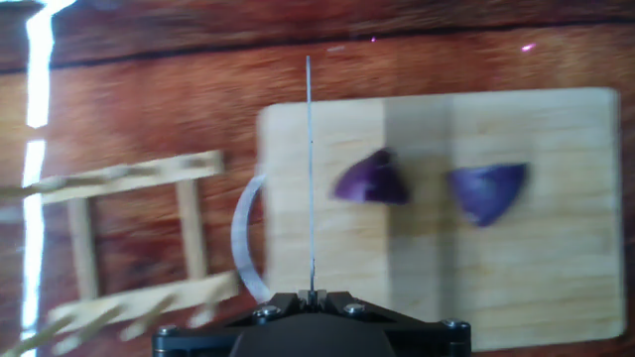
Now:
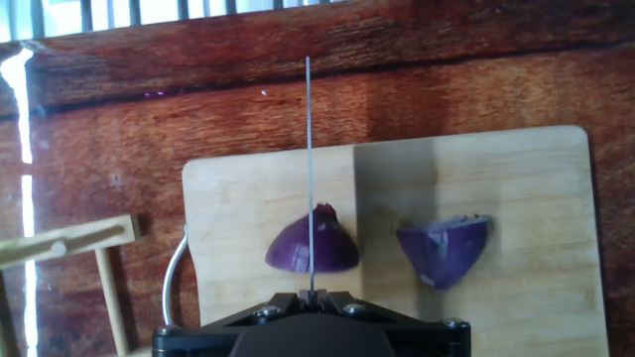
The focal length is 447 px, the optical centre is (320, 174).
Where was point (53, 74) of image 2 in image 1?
[154, 24]
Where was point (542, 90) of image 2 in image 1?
[576, 58]
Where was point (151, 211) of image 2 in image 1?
[231, 150]
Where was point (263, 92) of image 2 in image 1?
[335, 48]
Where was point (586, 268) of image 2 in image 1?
[608, 214]
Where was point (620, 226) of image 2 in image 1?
out of view
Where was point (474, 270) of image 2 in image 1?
[511, 210]
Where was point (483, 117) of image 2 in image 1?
[525, 78]
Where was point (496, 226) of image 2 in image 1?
[532, 172]
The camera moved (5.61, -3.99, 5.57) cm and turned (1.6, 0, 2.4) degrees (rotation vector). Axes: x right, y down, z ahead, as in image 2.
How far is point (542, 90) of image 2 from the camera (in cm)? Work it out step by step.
Match in image 1: (576, 58)
Lens distortion: small
Corrected for the turn = (576, 58) rotated by (-1.6, 0, -2.4) degrees = (569, 61)
Shift in y = 61 - 90 = -29 px
Pixels from centre = 61 - 174 = -113 px
Depth = (focal length * move down - pixels from centre * move ahead) / shift = (447 * (-3.99) - (-113) * 5.57) / (-29) = (-1783.53 - (-629.41)) / (-29) = -1154.12 / (-29) = 39.8 cm
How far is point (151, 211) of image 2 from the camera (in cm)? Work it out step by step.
Match in image 1: (231, 150)
Lens distortion: small
Corrected for the turn = (231, 150) rotated by (-1.6, 0, -2.4) degrees = (230, 166)
Shift in x = 230 - 151 = 79 px
Pixels from centre = 230 - 320 = -90 px
Depth = (focal length * move right - pixels from centre * move ahead) / shift = (447 * 5.61 - (-90) * 5.57) / 79 = (2507.67 - (-501.3)) / 79 = 3008.97 / 79 = 38.1 cm
